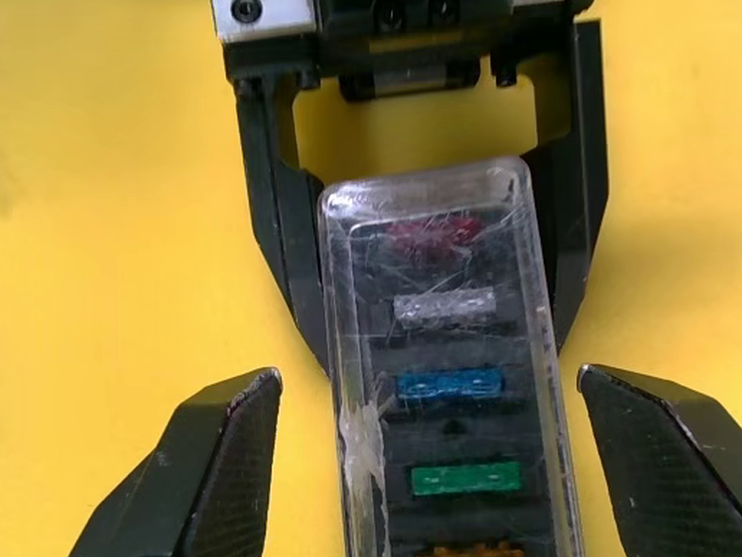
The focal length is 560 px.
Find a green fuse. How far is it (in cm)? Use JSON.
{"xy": [501, 475], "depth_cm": 10.6}
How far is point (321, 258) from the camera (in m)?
0.12
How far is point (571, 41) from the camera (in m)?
0.12
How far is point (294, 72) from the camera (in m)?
0.12
